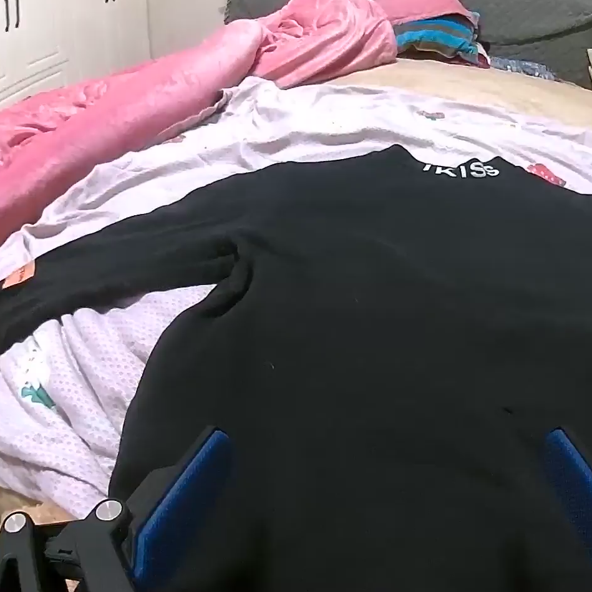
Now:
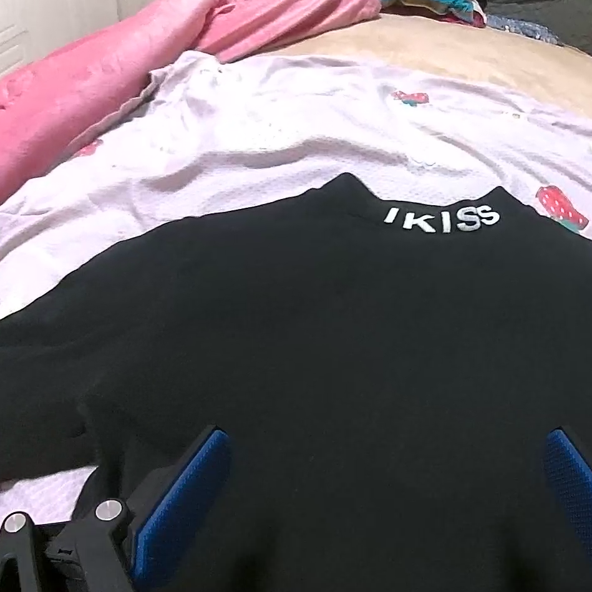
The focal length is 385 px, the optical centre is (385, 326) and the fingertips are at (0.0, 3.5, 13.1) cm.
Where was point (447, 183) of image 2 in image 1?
[463, 158]
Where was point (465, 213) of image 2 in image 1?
[475, 166]
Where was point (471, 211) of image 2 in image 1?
[479, 165]
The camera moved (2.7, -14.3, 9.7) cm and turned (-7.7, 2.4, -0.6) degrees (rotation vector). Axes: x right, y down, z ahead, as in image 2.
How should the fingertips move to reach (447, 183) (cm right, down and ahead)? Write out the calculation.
In image 1: (463, 158)
Lens distortion: too large to triangulate
Depth ≈ 32.4 cm
Right of the camera ≈ 5.6 cm
Down from the camera ≈ -12.7 cm
Offset = (right, down, depth) − fingertips = (5.6, -12.7, 32.4) − (0.0, 3.5, 13.1) = (5.6, -16.2, 19.3) cm
Would closing now pinch that exact spot? no
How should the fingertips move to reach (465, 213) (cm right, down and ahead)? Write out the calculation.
In image 1: (475, 166)
Lens distortion: too large to triangulate
Depth ≈ 27.1 cm
Right of the camera ≈ 5.9 cm
Down from the camera ≈ -8.3 cm
Offset = (right, down, depth) − fingertips = (5.9, -8.3, 27.1) − (0.0, 3.5, 13.1) = (5.9, -11.8, 14.0) cm
Would closing now pinch that exact spot? no
